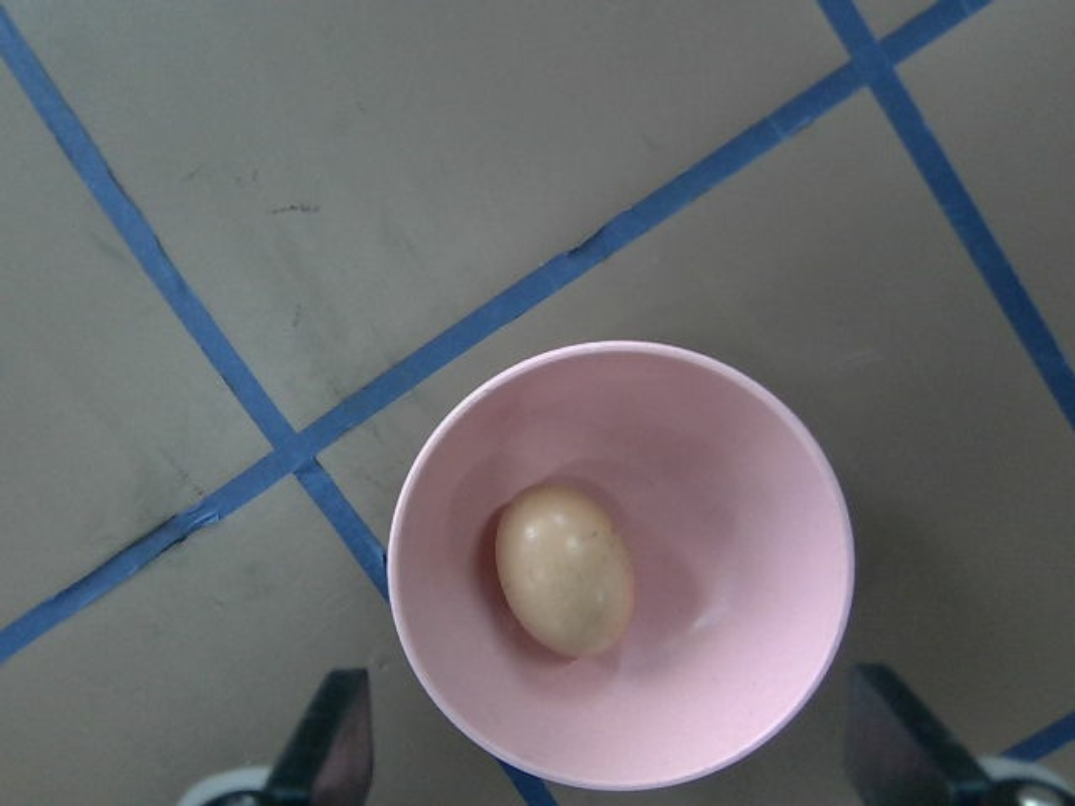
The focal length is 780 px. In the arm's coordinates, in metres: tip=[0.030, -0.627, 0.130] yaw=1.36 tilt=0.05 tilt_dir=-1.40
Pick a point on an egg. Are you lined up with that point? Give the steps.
Egg: pixel (566, 570)
Spot straight below the gripper: (593, 553)
Offset right in the picture ≈ -0.008 m
Offset up in the picture ≈ -0.005 m
Picture right, in the arm's axes = (cos(yaw), sin(yaw)) = (cos(1.36), sin(1.36)) = (0.209, 0.978)
Picture up, in the arm's axes = (-sin(yaw), cos(yaw)) = (-0.978, 0.209)
Move = offset right × picture right + offset up × picture up = -0.008 × (0.209, 0.978) + (-0.005) × (-0.978, 0.209) = (0.003, -0.009) m
New position = tip + move = (0.030, -0.627) + (0.003, -0.009) = (0.033, -0.636) m
Length of the move = √(0.003² + (-0.009)²) = 0.009 m
Lined up (within 0.02 m)? 0.009 < 0.02, so yes
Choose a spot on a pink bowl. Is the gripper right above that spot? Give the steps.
Pink bowl: pixel (790, 506)
Spot straight below the gripper: (593, 553)
Offset right in the picture ≈ 0.060 m
Offset up in the picture ≈ 0.017 m
Picture right, in the arm's axes = (cos(yaw), sin(yaw)) = (cos(1.36), sin(1.36)) = (0.209, 0.978)
Picture up, in the arm's axes = (-sin(yaw), cos(yaw)) = (-0.978, 0.209)
Move = offset right × picture right + offset up × picture up = 0.060 × (0.209, 0.978) + 0.017 × (-0.978, 0.209) = (-0.004, 0.062) m
New position = tip + move = (0.030, -0.627) + (-0.004, 0.062) = (0.026, -0.565) m
Length of the move = √((-0.004)² + 0.062²) = 0.062 m
Lined up (within 0.02 m)? 0.062 ≥ 0.02, so no
